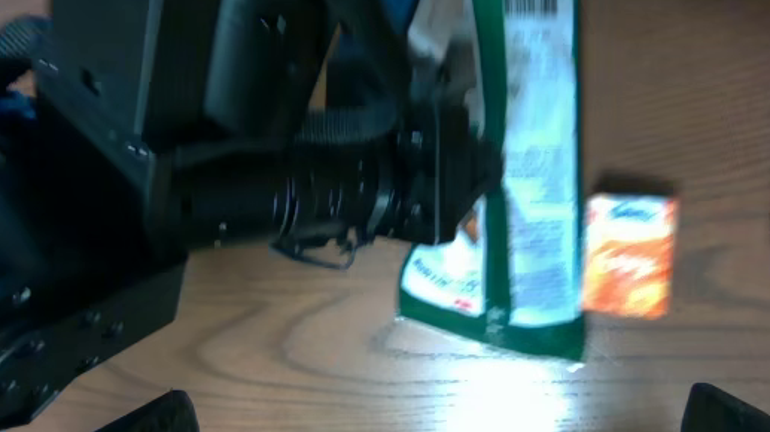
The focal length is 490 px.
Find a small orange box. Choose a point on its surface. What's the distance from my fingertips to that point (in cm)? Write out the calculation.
Where the fingertips would meet: pixel (429, 430), depth: about 9.5 cm
Small orange box: pixel (632, 219), depth: about 29.8 cm
Ahead = object depth - fingertip depth = 29.8 - 9.5 = 20.3 cm
Right of the fingertips: about 12.5 cm
Down from the fingertips: about -5.5 cm
Total distance = sqrt(ahead^2 + right^2 + down^2) = sqrt(20.3^2 + 12.5^2 + (-5.5)^2) = 24.5 cm
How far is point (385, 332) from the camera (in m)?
0.392
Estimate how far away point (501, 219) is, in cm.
32.2
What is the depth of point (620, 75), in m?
0.318
